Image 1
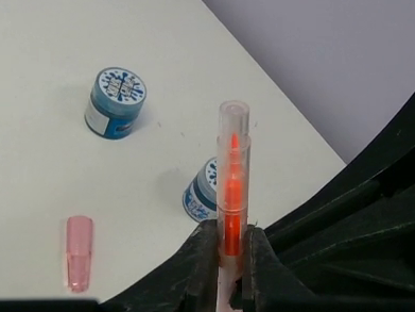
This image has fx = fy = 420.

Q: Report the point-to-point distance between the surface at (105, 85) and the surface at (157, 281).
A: Approx. 46.5 cm
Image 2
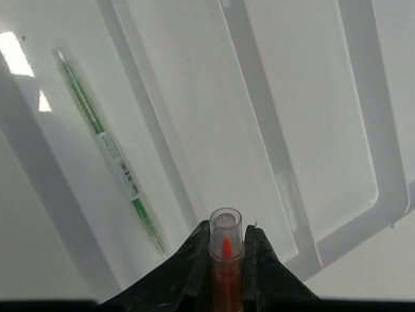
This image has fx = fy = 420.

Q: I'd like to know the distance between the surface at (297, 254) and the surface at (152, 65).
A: Approx. 19.3 cm
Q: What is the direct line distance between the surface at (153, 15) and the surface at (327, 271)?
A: Approx. 25.8 cm
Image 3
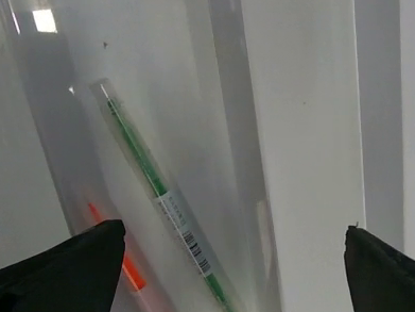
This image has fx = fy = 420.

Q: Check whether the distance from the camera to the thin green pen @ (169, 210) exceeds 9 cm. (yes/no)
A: Yes
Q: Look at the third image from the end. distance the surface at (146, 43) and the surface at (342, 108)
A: Approx. 37.2 cm
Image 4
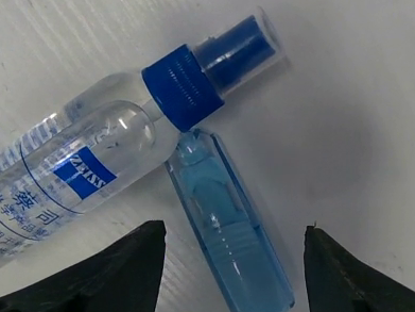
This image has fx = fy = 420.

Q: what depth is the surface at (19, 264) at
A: Approx. 17.3 cm
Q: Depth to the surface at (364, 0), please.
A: Approx. 14.1 cm
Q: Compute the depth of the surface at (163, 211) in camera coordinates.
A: Approx. 16.5 cm
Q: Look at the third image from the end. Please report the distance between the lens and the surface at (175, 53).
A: Approx. 28.5 cm
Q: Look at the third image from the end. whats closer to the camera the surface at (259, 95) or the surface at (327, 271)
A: The surface at (259, 95)
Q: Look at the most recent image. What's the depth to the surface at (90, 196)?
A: Approx. 13.4 cm
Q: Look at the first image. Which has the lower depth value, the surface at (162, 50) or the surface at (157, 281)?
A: The surface at (157, 281)
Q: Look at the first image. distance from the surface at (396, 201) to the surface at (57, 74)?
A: Approx. 54.5 cm
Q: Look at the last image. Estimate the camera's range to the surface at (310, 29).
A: Approx. 14.4 cm
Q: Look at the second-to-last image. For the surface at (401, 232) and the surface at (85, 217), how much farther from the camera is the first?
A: Approx. 7.1 cm
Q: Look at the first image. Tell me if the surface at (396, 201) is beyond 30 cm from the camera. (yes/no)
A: No
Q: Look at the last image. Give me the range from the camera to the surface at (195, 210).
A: Approx. 15.4 cm
